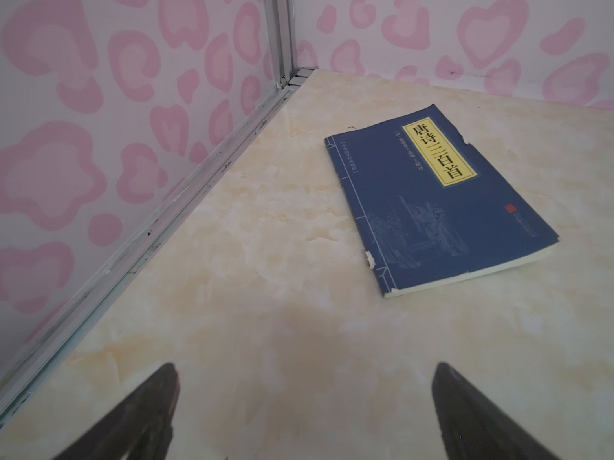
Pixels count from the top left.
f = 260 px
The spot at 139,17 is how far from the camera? ~251 millimeters
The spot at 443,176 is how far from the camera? ~248 millimeters
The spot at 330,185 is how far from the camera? ~271 millimeters
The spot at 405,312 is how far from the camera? ~187 millimeters
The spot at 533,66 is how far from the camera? ~348 millimeters
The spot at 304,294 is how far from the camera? ~200 millimeters
